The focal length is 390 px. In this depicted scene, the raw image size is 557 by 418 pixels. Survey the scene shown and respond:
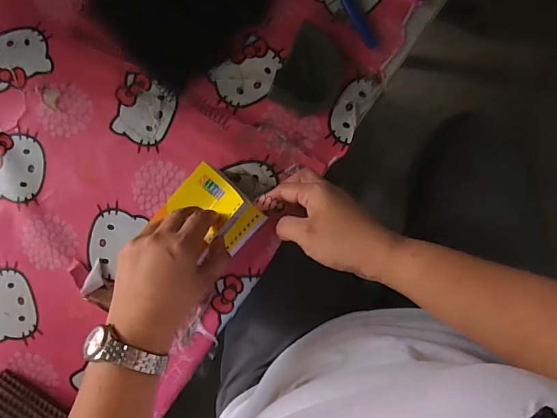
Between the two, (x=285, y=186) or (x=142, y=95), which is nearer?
(x=285, y=186)

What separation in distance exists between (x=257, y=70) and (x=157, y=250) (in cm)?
24.3

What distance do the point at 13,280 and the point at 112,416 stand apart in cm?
25.6

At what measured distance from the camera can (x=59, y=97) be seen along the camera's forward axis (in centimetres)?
46.0

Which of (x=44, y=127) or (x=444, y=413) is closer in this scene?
(x=444, y=413)

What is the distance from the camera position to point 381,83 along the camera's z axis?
1.429 ft

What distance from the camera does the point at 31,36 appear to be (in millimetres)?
462

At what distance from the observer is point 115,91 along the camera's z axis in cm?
45.3

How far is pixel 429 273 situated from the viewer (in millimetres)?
303

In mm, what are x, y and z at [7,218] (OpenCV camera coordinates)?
(-313, 11, 454)

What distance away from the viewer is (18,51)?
1.522 feet

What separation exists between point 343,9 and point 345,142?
0.149 m

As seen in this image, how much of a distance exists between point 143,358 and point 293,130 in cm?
27.3

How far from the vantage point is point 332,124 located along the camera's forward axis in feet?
1.437

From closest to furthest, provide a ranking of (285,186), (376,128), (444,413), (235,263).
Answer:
(444,413) < (285,186) < (235,263) < (376,128)

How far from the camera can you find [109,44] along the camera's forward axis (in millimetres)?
453

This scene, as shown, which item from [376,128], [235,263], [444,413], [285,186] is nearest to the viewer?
[444,413]

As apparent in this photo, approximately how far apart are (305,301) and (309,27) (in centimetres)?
30.7

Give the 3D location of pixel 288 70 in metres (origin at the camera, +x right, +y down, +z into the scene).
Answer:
(0.011, -0.154, 0.437)

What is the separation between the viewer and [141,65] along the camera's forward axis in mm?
452

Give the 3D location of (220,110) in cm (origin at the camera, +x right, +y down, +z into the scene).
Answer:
(-6.6, -11.1, 44.4)

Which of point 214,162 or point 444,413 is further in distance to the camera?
point 214,162

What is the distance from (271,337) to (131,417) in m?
0.171
